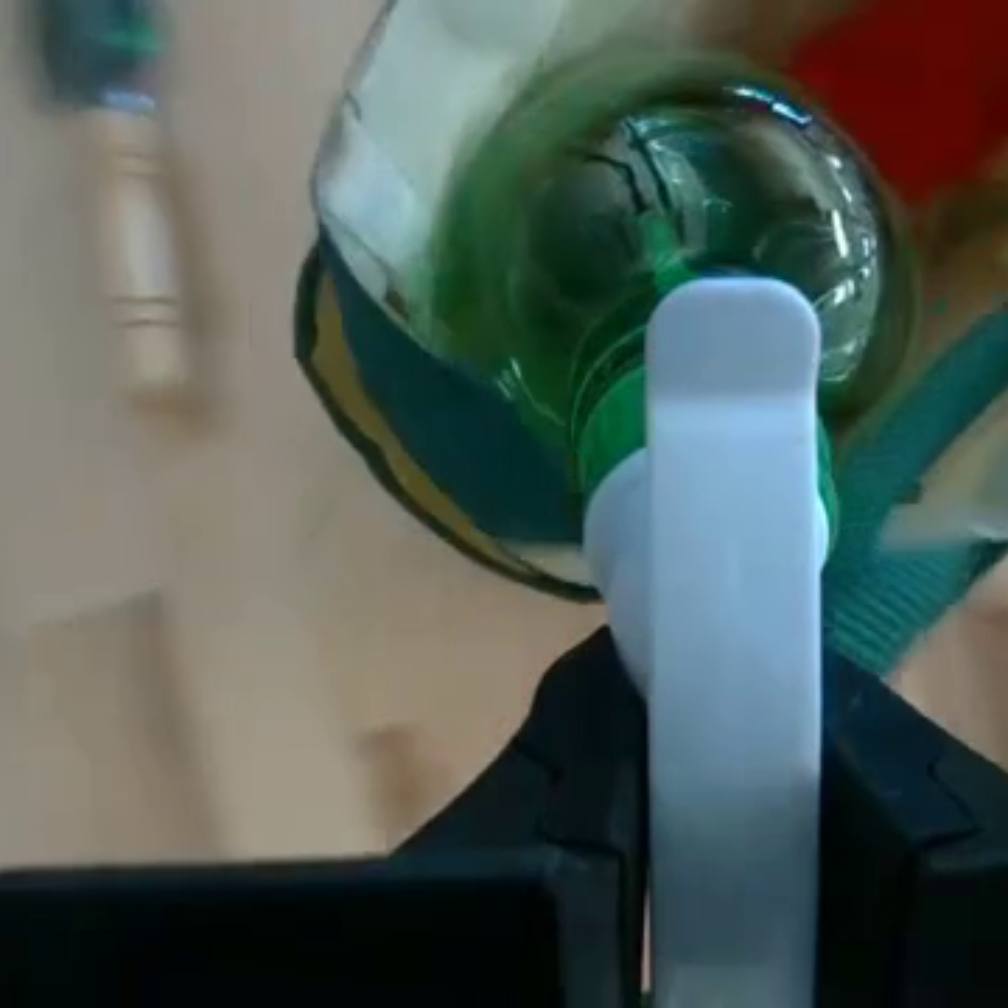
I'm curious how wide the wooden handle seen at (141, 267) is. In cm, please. 2.2 cm
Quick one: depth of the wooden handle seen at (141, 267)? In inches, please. 10.6 in
